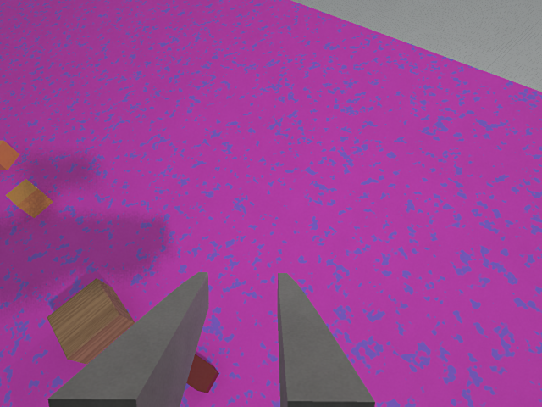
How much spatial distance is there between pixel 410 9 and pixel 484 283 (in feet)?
7.38

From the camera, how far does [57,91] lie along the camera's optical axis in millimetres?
485

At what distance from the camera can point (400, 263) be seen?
27.7 centimetres

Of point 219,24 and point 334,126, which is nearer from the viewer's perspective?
point 334,126

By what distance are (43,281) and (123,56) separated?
34.7 centimetres

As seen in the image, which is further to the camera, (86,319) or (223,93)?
(223,93)

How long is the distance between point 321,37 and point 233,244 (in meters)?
0.32

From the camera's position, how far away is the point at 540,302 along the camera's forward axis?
9.69 inches

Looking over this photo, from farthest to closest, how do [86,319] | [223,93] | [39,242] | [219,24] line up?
[219,24] → [223,93] → [39,242] → [86,319]

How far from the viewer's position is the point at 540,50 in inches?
66.51

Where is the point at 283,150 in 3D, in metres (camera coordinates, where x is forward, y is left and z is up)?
(0.361, -0.013, 0.056)

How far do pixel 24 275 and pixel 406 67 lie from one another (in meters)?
0.46

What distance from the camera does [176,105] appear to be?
1.406 feet

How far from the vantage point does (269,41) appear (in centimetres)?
47.3

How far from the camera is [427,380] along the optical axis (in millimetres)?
231

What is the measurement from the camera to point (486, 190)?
0.30 m

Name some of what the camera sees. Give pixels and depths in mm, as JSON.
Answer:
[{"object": "block", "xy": [90, 321], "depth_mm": 262}]

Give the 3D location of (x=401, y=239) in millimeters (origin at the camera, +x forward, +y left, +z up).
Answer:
(288, -109, -30)
